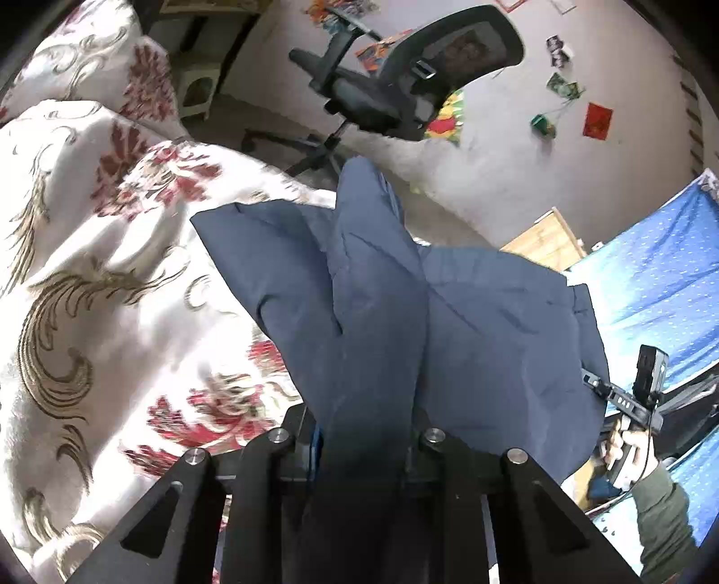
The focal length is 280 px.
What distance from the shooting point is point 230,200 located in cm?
24.0

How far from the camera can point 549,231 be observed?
1.18 meters

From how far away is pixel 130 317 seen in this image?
0.14 metres

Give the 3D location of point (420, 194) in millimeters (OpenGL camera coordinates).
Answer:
(477, 869, -1863)

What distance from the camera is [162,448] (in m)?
0.11

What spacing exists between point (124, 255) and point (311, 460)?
0.19 m

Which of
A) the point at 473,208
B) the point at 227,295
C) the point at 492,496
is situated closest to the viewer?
the point at 492,496

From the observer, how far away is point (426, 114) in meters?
0.71

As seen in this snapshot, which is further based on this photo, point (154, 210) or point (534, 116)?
point (534, 116)

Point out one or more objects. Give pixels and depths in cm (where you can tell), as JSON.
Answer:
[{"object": "large navy blue garment", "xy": [485, 342]}, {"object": "white floral bedspread", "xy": [113, 279]}, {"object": "blue cloth", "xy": [665, 279]}, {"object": "black office chair", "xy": [405, 77], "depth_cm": 55.1}]

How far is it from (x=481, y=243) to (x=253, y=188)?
2.36 m

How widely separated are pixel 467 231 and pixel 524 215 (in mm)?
630

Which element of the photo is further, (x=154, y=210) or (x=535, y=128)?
(x=535, y=128)

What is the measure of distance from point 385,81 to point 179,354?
79.4 centimetres

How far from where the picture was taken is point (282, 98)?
1.18 m

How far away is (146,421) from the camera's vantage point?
0.12m

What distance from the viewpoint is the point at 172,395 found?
0.475 ft

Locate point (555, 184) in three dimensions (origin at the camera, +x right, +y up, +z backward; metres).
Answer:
(1.713, 1.103, -1.728)
